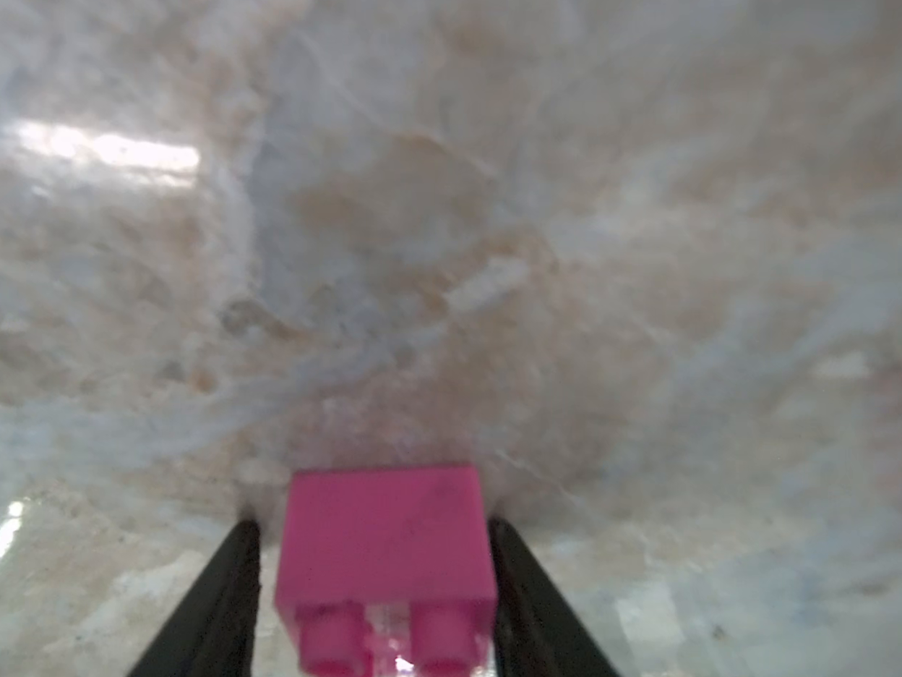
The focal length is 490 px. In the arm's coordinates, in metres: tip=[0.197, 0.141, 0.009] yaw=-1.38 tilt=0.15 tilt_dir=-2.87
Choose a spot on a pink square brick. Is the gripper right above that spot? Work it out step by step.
Pink square brick: at (384, 535)
Spot straight below the gripper: (385, 548)
Error right in the image ≈ 0.000 m
Error up in the image ≈ 0.020 m
Image right, in the arm's axes = (cos(yaw), sin(yaw)) = (cos(-1.38), sin(-1.38)) = (0.190, -0.982)
Image up, in the arm's axes = (-sin(yaw), cos(yaw)) = (0.982, 0.190)
Move = error right * image right + error up * image up = 0.000 * (0.190, -0.982) + 0.020 * (0.982, 0.190) = (0.020, 0.004) m
New position = tip + move = (0.197, 0.141) + (0.020, 0.004) = (0.217, 0.145) m
Distance to move = sqrt(0.020^2 + 0.004^2) = 0.02040 m
Lined up (within 0.02 m)? 0.02040 >= 0.02, so no
